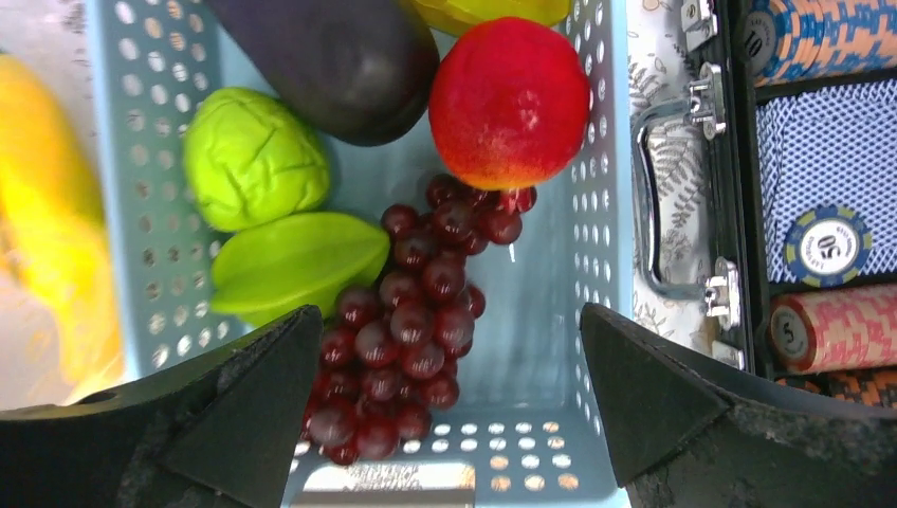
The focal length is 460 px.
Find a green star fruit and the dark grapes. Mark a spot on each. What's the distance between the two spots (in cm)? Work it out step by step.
Green star fruit: at (296, 265), depth ≈ 22.0 cm
Dark grapes: at (407, 318), depth ≈ 20.4 cm
Offset across the image ≈ 6.0 cm
Depth offset = 22.0 - 20.4 = 1.6 cm
Total distance = √(offset across the image² + depth offset²) = √(6.0² + 1.6²) = 6.2 cm
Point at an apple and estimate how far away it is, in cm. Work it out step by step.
Pixel: (509, 102)
Edges: (429, 103), (589, 103)
Apparent size = 589 - 429 = 160 px
Real size ≈ 6.6 cm
Distance from the camera = focal length × real size / apparent size = 460 × 6.6 / 160 = 19.0 cm
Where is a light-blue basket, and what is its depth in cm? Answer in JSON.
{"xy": [138, 212], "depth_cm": 19.7}
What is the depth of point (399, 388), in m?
0.222
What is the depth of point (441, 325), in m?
0.210
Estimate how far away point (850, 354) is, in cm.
21.3
